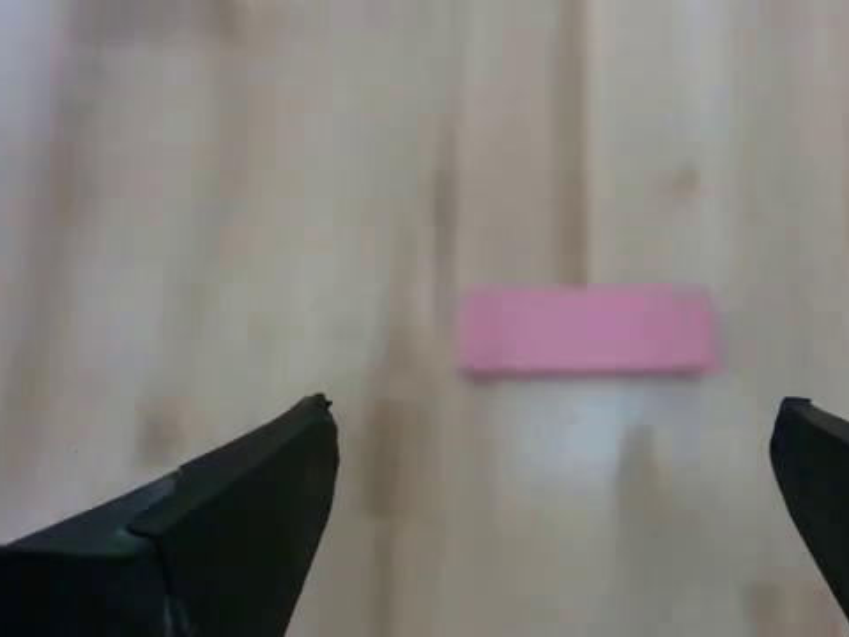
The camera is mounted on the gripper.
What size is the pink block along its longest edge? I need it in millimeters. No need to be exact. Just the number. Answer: 73
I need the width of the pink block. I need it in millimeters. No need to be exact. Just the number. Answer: 24
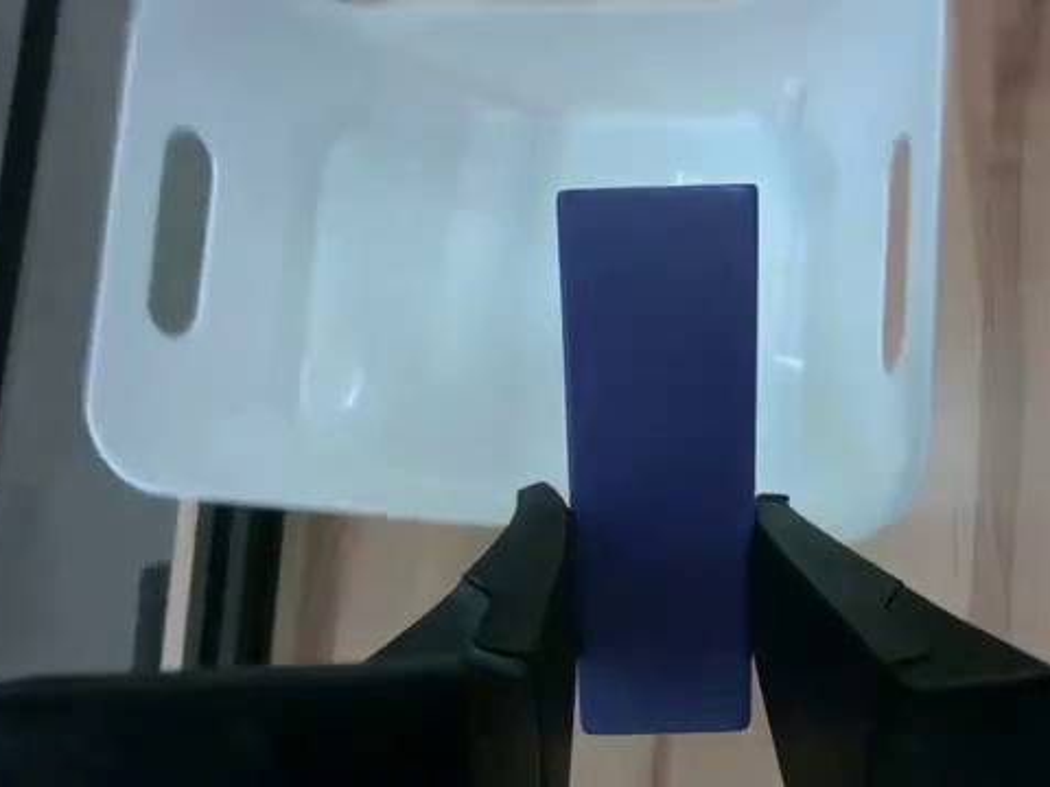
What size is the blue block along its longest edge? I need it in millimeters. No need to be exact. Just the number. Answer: 72
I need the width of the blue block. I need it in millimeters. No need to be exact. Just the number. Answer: 23
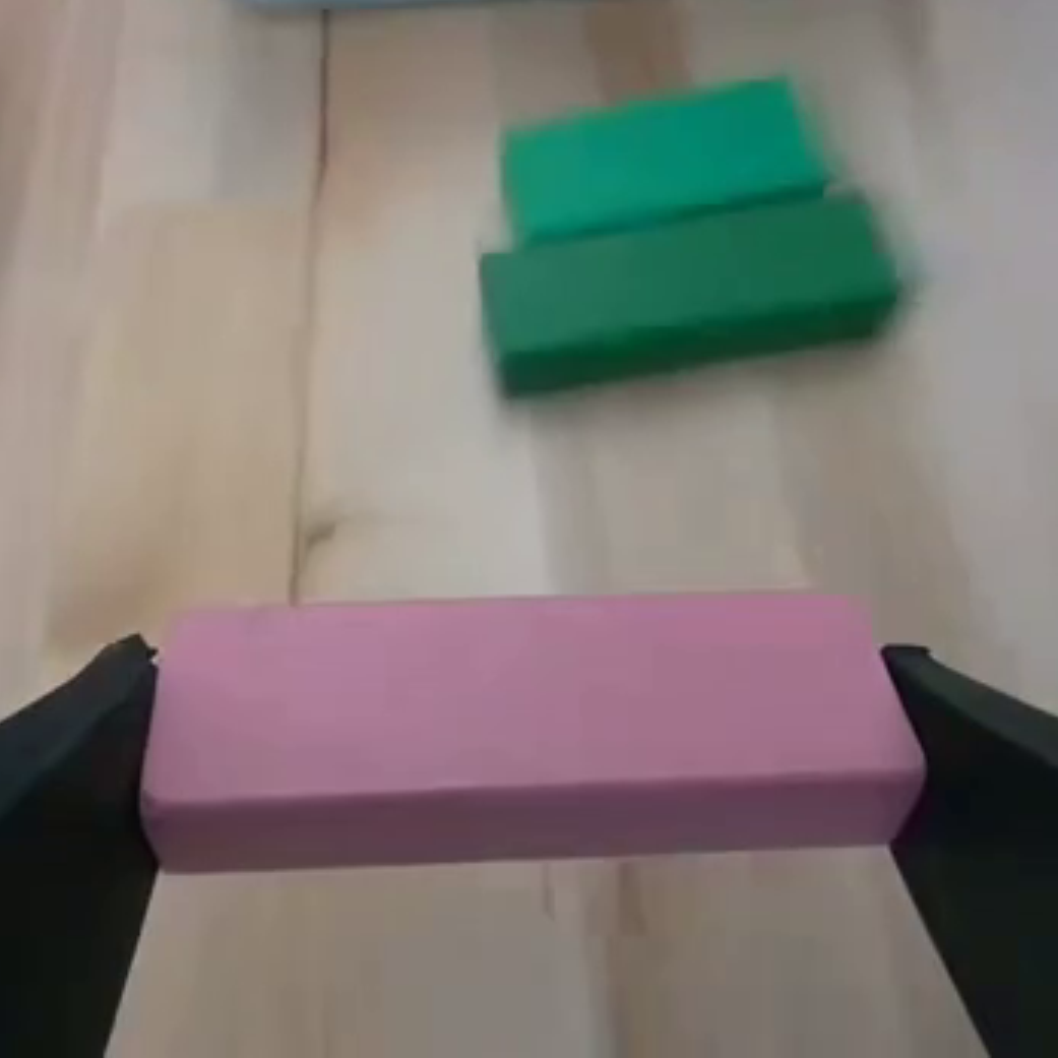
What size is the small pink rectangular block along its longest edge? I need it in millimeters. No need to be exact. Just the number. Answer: 72
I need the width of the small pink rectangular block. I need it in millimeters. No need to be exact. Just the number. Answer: 26
